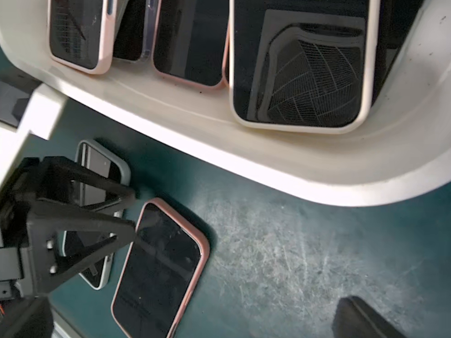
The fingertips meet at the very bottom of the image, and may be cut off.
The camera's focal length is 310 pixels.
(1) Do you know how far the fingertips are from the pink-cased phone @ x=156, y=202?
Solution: 18.8 cm
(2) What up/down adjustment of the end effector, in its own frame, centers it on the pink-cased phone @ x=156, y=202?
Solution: 8.3 cm down
